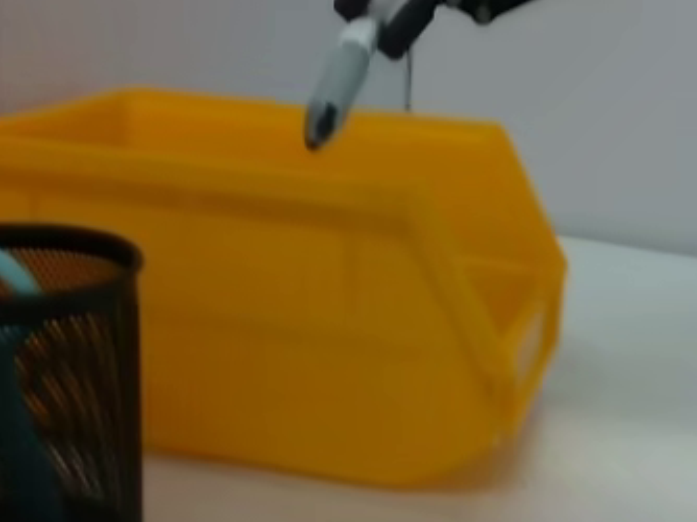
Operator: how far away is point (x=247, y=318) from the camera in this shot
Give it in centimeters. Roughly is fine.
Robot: 46 cm
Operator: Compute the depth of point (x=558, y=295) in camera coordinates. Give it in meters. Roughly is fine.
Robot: 0.54 m
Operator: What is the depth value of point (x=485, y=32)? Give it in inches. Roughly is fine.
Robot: 34 in
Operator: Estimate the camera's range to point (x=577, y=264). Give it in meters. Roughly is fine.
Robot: 0.79 m
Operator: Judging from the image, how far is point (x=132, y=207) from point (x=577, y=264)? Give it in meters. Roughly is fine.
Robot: 0.40 m
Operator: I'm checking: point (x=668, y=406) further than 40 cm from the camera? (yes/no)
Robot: yes
